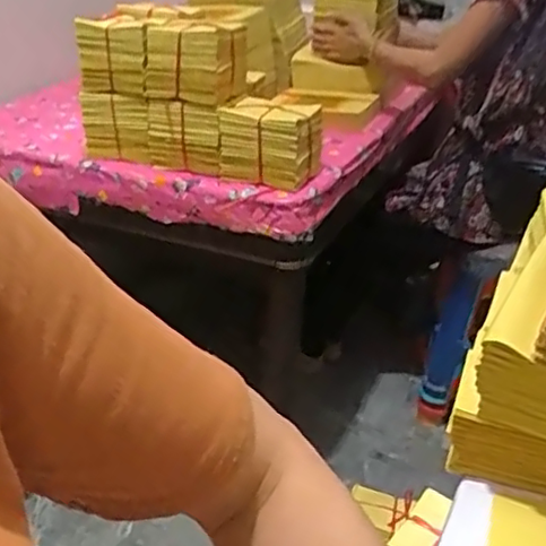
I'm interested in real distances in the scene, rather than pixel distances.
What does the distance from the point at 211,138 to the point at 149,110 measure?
0.153m

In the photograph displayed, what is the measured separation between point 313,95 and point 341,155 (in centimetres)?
27.3

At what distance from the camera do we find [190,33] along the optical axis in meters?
1.309

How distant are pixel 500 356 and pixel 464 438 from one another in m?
0.095

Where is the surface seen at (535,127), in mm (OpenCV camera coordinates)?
(556, -309, 1571)

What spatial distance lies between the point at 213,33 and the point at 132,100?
0.239 meters

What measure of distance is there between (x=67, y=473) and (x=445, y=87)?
1651mm

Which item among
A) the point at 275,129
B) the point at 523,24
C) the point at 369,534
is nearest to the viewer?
the point at 369,534

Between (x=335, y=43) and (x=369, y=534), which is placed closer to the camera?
(x=369, y=534)

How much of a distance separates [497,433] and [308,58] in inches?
56.99

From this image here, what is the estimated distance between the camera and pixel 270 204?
52.71 inches

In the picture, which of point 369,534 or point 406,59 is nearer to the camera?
point 369,534

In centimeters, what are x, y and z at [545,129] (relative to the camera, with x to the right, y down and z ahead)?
(57.3, -30.2, 156.0)

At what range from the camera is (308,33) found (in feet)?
6.039

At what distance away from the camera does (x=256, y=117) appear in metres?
1.330

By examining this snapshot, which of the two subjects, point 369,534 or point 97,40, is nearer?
point 369,534

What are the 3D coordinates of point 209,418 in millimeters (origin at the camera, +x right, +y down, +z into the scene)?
(-25, 58, 267)

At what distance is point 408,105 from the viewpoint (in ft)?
6.510

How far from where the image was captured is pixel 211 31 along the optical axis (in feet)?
4.242

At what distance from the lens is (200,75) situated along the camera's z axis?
52.53 inches

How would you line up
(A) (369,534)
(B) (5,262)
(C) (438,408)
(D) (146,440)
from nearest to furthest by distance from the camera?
(B) (5,262), (D) (146,440), (A) (369,534), (C) (438,408)

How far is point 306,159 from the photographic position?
4.366 feet

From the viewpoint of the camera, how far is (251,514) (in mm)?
274
